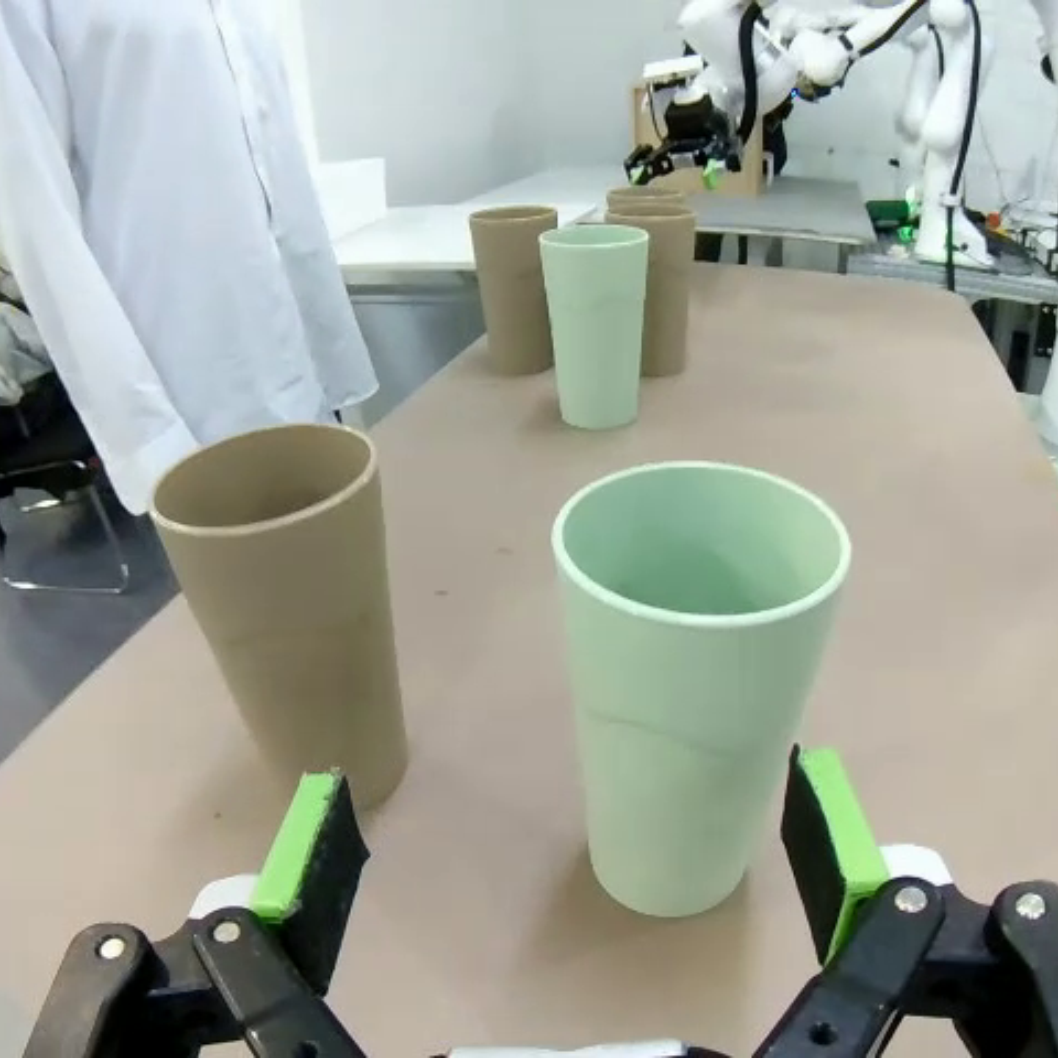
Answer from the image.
(1) Destination is the tan cup at pixel [322, 710]. Moving the brown cup at pixel [671, 225] there: closer to the camera or farther from the camera? Format: JSON
Solution: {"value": "closer"}
(2) Across the image, toward the brown cup at pixel [671, 225], which way does the tan cup at pixel [322, 710] need to go? Left or right? Format: JSON
Solution: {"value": "right"}
(3) left or right: which way should the mint cup at pixel [704, 571] move to be centred horizontally in the shot? Format: JSON
Solution: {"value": "left"}
(4) Does the mint cup at pixel [704, 571] measure less than 5 centimetres in width? Format: JSON
Solution: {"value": false}
(5) From the camera's view, to reach the green cup at pixel [598, 263], which way must the tan cup at pixel [322, 710] travel horizontally? Format: JSON
Solution: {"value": "right"}
(6) Is a finger opening of 10 centimetres too small for the green cup at pixel [598, 263]? Format: JSON
Solution: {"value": false}
(7) Does moving the green cup at pixel [598, 263] to where the mint cup at pixel [704, 571] is mean moving it farther from the camera or closer to the camera? Format: JSON
Solution: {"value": "closer"}
